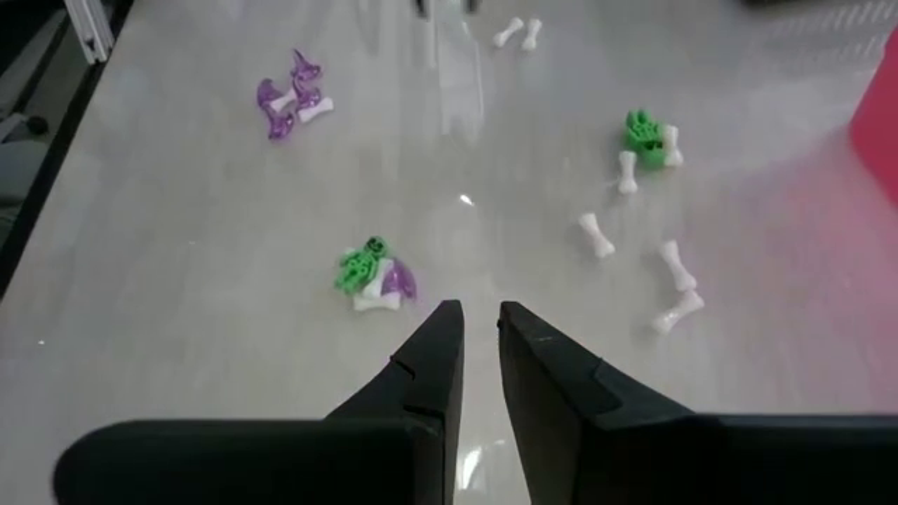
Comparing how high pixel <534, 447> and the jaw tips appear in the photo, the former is lower.
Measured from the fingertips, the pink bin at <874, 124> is 22 centimetres away.
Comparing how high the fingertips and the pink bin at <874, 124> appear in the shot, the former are lower.
